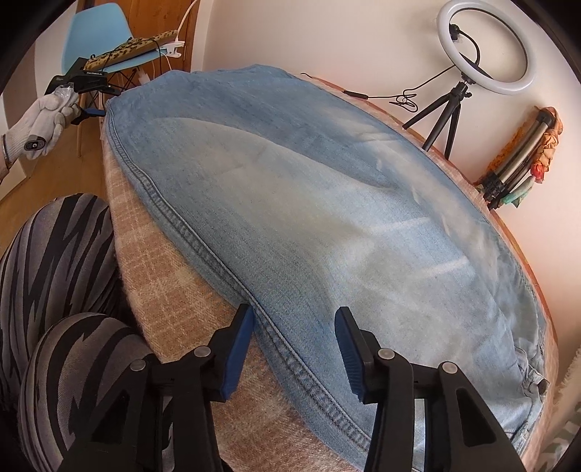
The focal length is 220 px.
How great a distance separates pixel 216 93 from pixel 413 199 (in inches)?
12.94

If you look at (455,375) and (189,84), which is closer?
(455,375)

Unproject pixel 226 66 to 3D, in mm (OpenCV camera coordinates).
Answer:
(-391, -1079, 954)

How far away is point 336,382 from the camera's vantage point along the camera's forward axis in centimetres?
10.6

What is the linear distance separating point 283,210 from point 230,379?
11.9 cm

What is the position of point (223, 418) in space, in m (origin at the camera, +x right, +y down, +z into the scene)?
(-0.036, 0.088, 0.087)

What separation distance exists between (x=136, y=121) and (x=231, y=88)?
0.565ft

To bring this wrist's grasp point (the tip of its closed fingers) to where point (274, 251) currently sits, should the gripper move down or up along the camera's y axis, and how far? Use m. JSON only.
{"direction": "up", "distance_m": 0.035}

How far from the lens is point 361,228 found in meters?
0.166

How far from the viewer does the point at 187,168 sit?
16.7cm

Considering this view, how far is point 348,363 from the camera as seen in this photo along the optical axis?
84mm

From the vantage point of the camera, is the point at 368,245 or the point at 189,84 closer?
the point at 368,245

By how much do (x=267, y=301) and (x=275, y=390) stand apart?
0.050 meters

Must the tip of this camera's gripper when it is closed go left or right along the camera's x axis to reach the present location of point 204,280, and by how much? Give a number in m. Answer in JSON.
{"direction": "left", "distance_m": 0.054}

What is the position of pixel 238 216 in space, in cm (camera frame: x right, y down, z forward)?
(-3.6, -2.2, 14.9)

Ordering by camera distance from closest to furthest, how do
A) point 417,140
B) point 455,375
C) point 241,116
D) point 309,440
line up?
point 455,375, point 309,440, point 241,116, point 417,140

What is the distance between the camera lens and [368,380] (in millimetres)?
63

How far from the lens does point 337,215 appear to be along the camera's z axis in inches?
6.54

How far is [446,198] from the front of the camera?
10.51 inches

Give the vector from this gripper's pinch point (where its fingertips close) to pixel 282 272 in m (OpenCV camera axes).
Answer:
(-0.007, -0.023, 0.004)

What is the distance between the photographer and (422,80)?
371 mm

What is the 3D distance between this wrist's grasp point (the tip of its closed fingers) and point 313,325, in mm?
15

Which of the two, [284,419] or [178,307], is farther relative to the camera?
[178,307]

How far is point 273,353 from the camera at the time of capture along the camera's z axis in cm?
11.0

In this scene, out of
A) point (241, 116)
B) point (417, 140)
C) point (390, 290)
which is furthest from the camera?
point (417, 140)

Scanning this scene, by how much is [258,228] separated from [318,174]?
2.94 inches

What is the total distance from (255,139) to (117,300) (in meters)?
0.188
